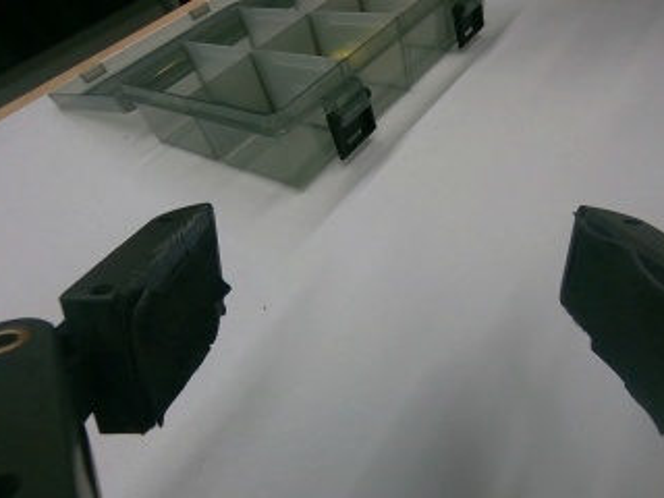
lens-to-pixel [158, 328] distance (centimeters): 8
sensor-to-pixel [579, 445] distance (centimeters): 11
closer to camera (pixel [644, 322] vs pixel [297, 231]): pixel [644, 322]
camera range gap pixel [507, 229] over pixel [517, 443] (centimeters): 5
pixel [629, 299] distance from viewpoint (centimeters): 8
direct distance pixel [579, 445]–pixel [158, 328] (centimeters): 11
